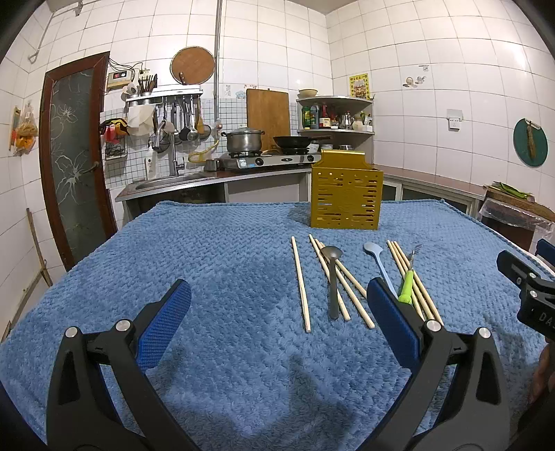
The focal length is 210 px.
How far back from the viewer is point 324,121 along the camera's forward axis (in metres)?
1.80

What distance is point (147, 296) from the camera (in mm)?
236

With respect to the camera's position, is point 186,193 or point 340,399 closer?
point 340,399

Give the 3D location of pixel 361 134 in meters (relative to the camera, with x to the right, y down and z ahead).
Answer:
(0.849, -0.876, 1.911)

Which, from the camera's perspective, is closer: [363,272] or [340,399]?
[340,399]

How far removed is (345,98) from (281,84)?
0.61 metres

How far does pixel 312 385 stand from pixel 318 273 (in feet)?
0.57

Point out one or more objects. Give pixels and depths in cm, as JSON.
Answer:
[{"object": "blue-covered desk", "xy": [208, 249], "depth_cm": 36.3}]

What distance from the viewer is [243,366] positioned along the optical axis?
158 mm

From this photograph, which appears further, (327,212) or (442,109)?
(442,109)

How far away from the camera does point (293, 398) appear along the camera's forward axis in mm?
126

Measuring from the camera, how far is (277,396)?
0.13 metres

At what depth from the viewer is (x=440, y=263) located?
28.7 centimetres

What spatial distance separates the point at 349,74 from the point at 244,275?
7.761 ft

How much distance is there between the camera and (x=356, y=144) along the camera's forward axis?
200.8 cm

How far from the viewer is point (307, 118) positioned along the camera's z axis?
6.219ft

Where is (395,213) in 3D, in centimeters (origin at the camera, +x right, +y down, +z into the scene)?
(32.9, -2.1, 53.4)

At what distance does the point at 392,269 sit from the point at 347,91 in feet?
7.36
